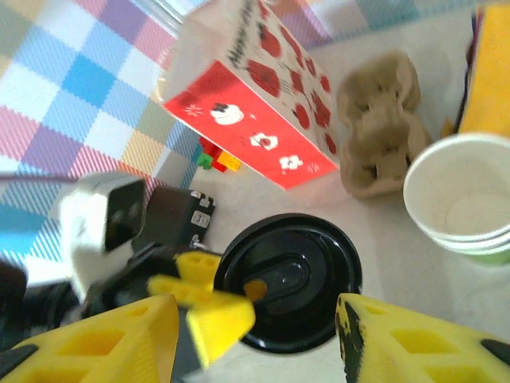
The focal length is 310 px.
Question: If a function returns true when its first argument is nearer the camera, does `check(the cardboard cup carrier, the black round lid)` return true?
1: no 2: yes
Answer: 1

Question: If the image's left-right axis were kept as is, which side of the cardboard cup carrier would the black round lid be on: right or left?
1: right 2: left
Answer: 2

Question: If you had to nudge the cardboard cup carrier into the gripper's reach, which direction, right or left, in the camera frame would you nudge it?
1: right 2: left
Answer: 2

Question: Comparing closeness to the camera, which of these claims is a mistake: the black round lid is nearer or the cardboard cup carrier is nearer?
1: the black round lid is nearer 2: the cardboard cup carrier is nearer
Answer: 2

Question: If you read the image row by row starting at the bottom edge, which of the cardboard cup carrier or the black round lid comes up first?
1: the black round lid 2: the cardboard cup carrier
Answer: 1

